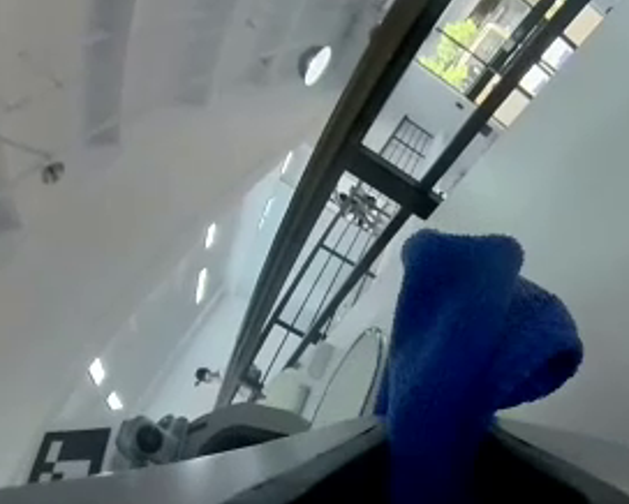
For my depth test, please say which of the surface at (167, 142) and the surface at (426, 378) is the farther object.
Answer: The surface at (167, 142)
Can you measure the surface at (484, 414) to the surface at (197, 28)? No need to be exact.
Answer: About 16 ft
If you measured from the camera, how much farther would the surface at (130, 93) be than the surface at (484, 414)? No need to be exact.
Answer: About 12 ft
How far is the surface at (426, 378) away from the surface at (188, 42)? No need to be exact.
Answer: About 16 ft
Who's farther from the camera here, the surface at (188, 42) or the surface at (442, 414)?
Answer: The surface at (188, 42)
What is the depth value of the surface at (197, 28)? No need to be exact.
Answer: About 13 ft
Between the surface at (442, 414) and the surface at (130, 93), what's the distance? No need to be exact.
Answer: About 15 ft
